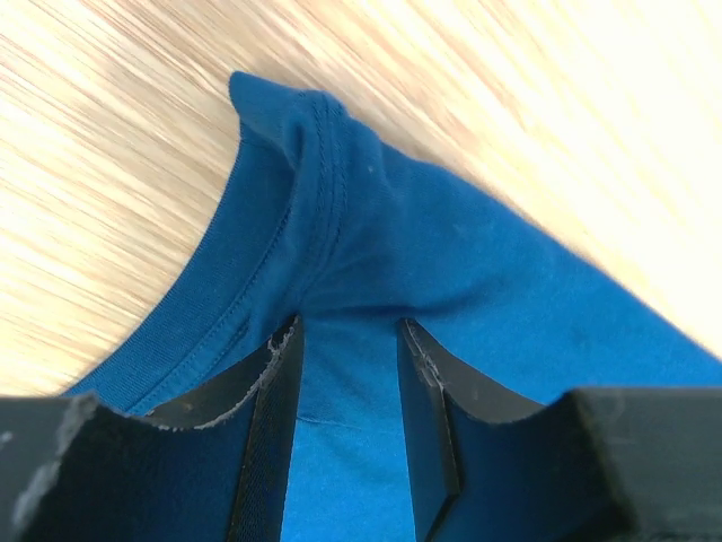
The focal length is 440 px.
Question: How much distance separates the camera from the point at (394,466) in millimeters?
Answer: 188 mm

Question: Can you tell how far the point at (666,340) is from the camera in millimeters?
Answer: 195 mm

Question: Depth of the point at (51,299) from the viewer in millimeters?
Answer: 131 mm

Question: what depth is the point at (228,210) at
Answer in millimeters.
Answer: 132 mm

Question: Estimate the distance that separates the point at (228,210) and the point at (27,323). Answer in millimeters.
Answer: 70 mm

